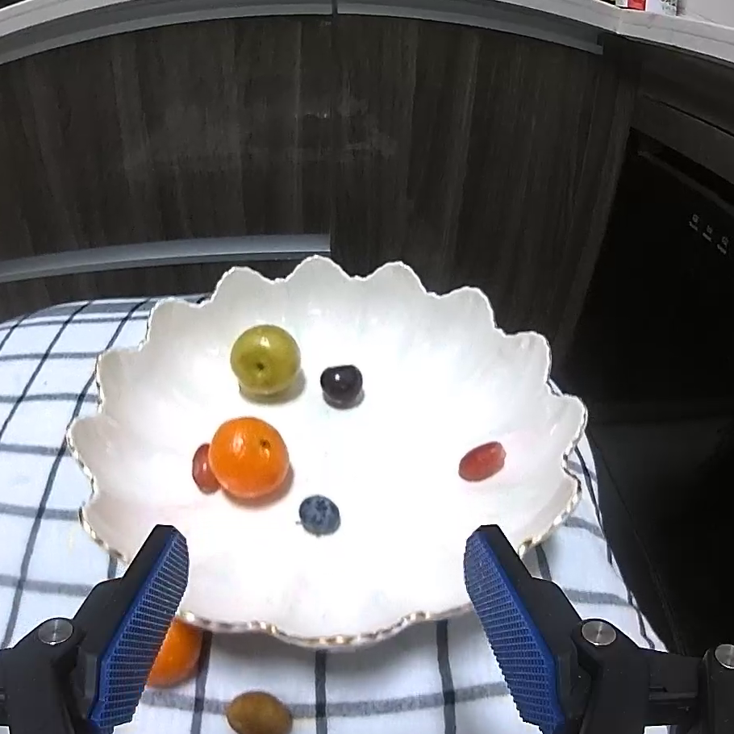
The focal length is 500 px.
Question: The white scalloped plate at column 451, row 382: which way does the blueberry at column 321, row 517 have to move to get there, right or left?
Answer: right

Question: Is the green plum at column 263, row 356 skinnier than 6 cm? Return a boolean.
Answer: True

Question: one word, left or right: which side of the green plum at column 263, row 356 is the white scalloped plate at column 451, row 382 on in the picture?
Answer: right

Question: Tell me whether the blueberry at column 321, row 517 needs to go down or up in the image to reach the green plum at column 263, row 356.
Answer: up

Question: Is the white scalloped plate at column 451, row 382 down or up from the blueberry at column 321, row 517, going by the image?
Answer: up

